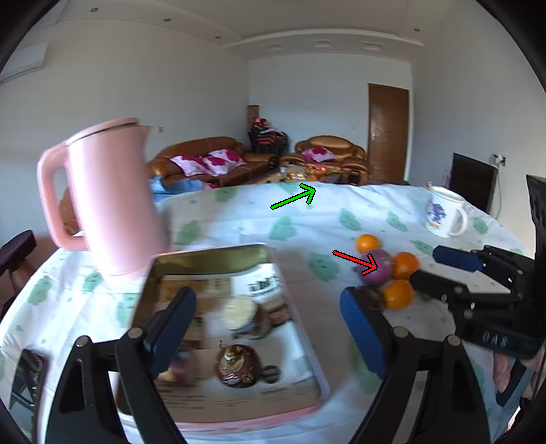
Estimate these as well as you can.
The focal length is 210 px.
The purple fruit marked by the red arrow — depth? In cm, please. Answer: 22.2
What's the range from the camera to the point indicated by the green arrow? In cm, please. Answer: 43.1
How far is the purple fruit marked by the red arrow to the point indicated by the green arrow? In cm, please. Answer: 24.9
